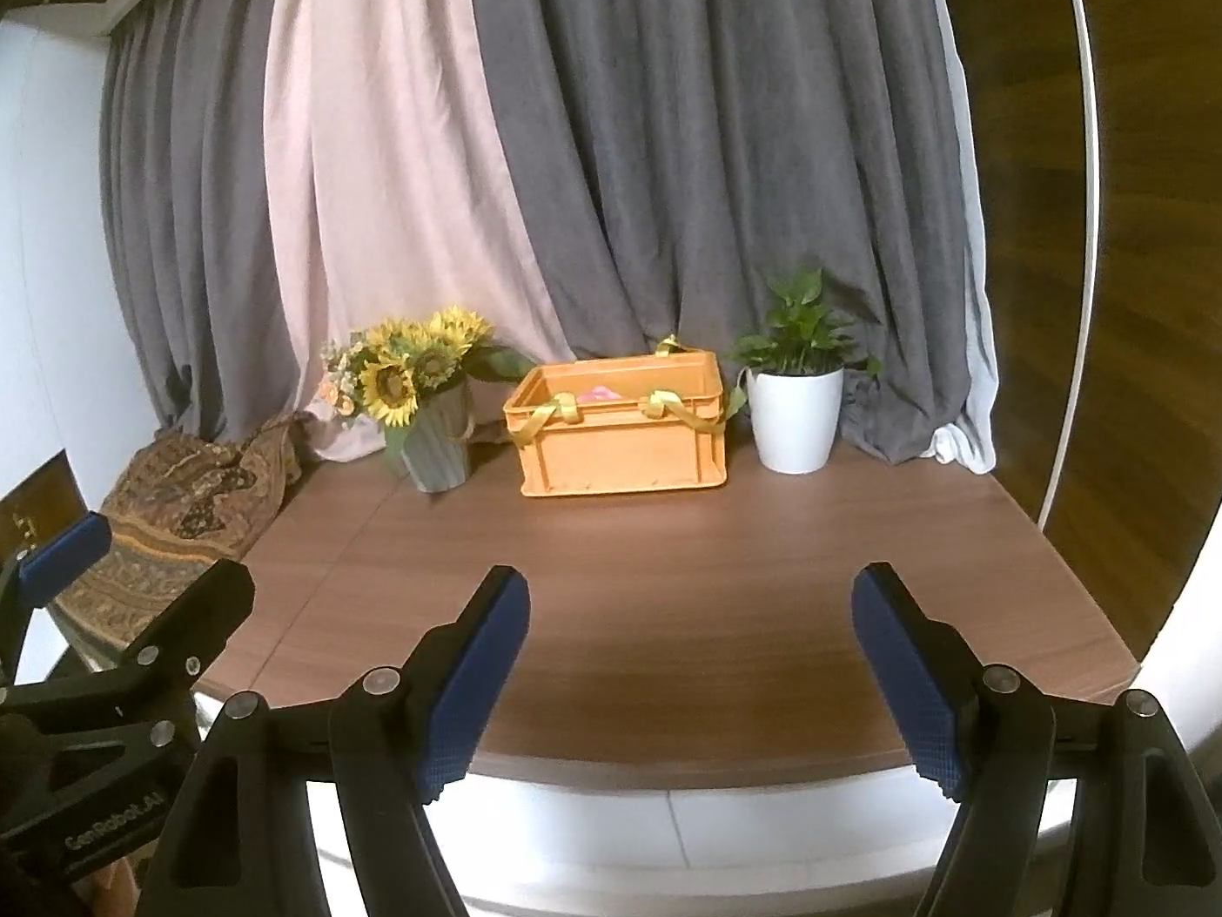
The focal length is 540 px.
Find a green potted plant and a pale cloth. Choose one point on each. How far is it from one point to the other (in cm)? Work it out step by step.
Green potted plant: pixel (795, 367), depth ≈ 71.2 cm
Pale cloth: pixel (393, 203), depth ≈ 71.2 cm
Gap in the image plane ≈ 67.4 cm
Depth gap = 71.2 − 71.2 = 0.0 cm
Total distance = √(gap in the image plane² + depth gap²) = √(67.4² + 0.0²) = 67.4 cm
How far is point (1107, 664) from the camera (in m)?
0.367
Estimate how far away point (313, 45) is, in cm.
55.6
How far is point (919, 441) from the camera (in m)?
0.730
